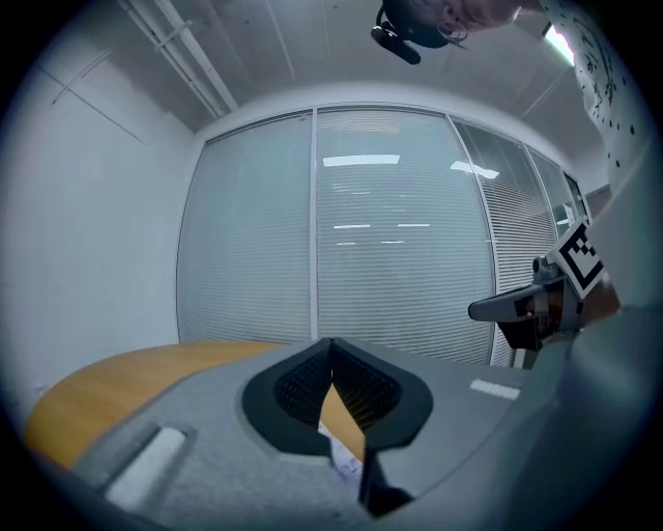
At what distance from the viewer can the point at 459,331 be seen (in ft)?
2.270

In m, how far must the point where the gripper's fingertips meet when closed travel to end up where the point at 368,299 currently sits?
0.694

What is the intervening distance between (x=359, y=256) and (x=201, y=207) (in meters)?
1.208

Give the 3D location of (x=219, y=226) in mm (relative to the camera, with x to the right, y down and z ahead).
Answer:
(-755, -251, 909)

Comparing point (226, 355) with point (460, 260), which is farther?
point (460, 260)

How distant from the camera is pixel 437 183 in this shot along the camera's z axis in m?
0.800

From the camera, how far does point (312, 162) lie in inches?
34.85

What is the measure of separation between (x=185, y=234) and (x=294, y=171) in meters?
0.960

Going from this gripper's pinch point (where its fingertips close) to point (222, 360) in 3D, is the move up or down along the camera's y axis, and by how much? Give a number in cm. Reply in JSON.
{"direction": "down", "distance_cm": 32.8}

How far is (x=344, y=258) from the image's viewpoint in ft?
2.636

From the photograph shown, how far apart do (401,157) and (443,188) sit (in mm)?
334

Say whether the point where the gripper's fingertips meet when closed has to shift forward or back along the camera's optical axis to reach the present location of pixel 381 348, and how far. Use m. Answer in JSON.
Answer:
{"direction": "back", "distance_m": 0.024}

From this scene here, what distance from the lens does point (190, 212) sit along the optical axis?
96.1 cm

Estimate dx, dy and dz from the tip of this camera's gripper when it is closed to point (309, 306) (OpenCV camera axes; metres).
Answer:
(-0.121, 0.168, 0.679)

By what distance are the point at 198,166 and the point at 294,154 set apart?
3.197 ft

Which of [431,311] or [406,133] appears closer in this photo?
[431,311]

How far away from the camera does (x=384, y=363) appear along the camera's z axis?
0.221 feet

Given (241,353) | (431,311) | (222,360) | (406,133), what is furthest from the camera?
(406,133)

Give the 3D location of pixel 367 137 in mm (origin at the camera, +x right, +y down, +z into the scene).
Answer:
(248, -867, 884)

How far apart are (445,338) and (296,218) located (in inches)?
42.39

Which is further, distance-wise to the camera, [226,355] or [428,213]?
[428,213]

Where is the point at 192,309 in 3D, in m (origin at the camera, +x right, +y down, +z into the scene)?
(-0.976, 0.323, 0.862)

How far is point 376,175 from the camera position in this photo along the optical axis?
842mm

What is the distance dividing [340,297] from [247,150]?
1276 millimetres

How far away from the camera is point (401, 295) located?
0.753 metres

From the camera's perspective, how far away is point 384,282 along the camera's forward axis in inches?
30.29

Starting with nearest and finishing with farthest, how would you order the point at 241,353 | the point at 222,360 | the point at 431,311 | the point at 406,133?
the point at 222,360 → the point at 241,353 → the point at 431,311 → the point at 406,133
